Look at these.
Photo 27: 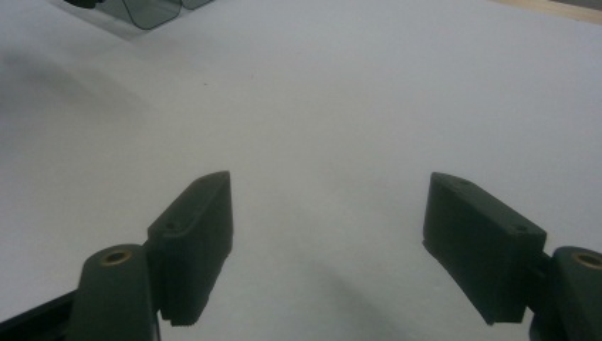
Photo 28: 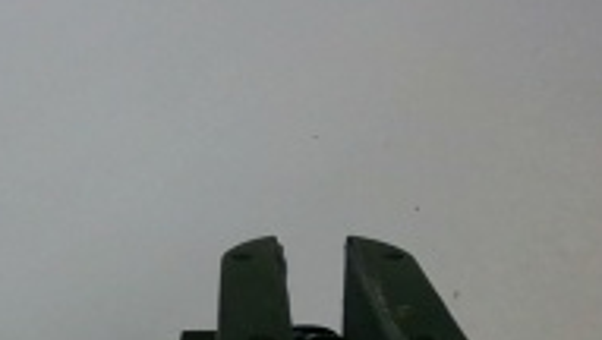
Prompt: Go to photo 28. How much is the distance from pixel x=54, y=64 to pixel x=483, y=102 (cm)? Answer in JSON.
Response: {"estimate_cm": 19.6}

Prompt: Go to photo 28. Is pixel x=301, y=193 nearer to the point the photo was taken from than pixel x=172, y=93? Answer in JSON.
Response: {"estimate": true}

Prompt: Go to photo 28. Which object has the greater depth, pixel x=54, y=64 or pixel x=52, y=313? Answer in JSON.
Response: {"estimate": "pixel x=54, y=64"}

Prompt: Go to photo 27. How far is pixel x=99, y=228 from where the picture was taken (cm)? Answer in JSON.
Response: {"estimate_cm": 17.3}

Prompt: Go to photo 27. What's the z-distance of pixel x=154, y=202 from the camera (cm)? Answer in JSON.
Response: {"estimate_cm": 18.3}

